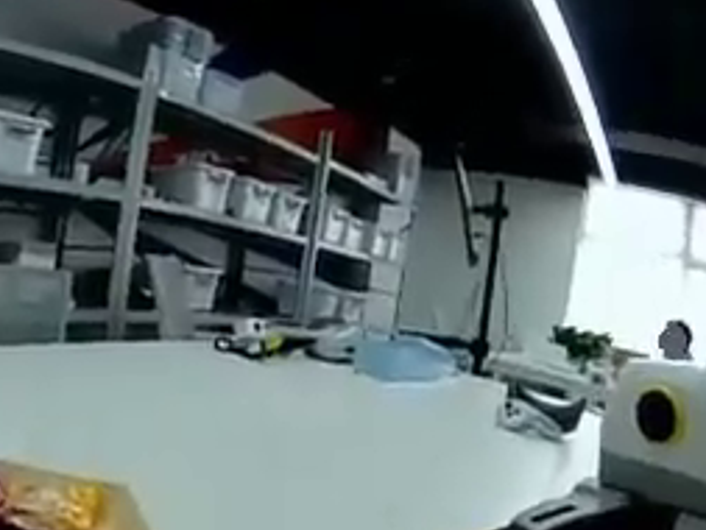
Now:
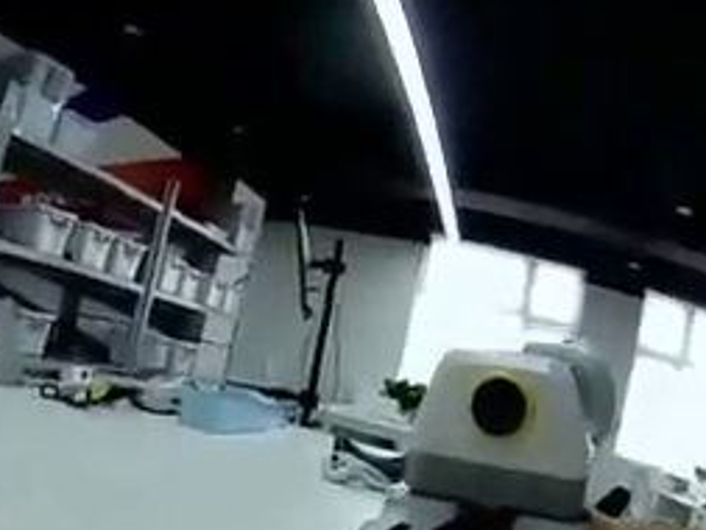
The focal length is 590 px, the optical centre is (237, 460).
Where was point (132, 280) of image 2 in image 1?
[295, 232]
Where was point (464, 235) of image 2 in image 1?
[621, 177]
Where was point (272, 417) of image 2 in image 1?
[444, 365]
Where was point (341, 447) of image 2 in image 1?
[514, 395]
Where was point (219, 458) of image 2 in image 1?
[395, 406]
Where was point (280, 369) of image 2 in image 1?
[449, 317]
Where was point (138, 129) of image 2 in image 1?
[285, 84]
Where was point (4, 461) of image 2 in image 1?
[186, 411]
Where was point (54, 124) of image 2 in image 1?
[199, 84]
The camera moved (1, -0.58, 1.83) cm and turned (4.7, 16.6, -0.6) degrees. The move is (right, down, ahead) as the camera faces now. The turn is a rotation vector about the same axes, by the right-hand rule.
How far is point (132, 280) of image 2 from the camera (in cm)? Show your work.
In image 1: (295, 232)
Lens distortion: too large to triangulate
Depth by eye ≈ 353.4 cm
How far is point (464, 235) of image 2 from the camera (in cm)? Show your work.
In image 1: (621, 177)
Lens distortion: too large to triangulate
Depth by eye ≈ 501.7 cm
